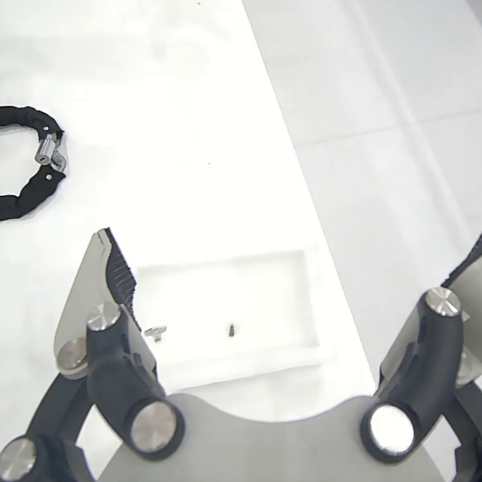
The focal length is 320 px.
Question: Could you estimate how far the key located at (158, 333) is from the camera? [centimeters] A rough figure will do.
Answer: 39 centimeters

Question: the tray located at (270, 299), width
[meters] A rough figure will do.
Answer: 0.19 meters

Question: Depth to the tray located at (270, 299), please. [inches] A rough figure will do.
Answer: 17 inches

